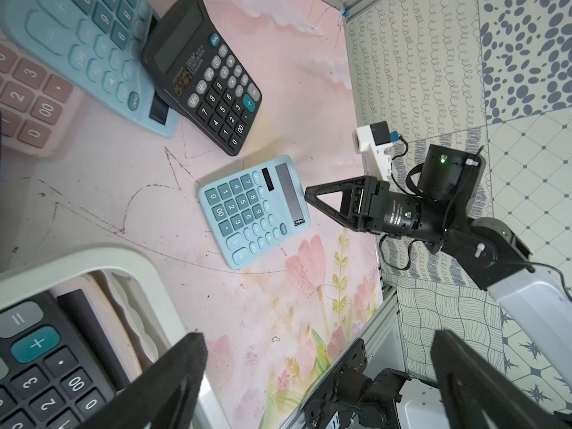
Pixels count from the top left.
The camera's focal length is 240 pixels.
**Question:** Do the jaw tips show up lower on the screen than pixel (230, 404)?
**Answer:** No.

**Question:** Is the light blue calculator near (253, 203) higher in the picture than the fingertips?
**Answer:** Yes.

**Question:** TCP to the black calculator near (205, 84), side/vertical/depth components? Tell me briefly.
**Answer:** 5.4 inches to the left, 3.3 inches up and 10.4 inches forward.

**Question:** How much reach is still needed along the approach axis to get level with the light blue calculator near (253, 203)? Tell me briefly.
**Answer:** Looks like 10.2 inches.

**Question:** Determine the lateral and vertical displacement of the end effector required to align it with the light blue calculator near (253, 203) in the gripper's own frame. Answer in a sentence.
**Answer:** It's 3.8 inches to the left and 2.6 inches down in the gripper's frame.

